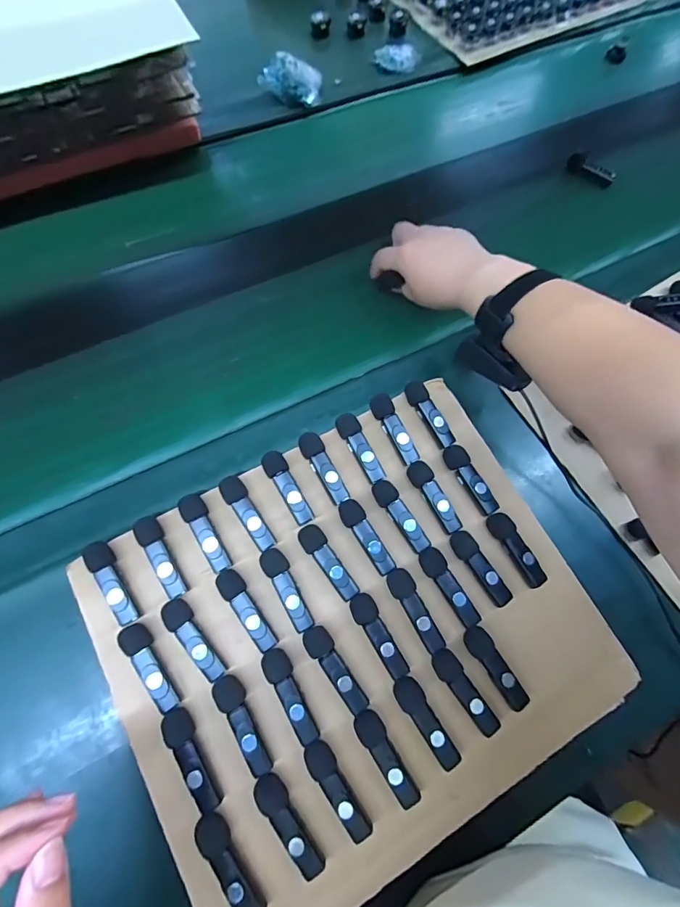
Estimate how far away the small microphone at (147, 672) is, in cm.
29.4
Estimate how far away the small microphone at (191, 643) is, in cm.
30.1
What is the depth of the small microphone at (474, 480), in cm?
35.5
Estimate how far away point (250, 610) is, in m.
0.304
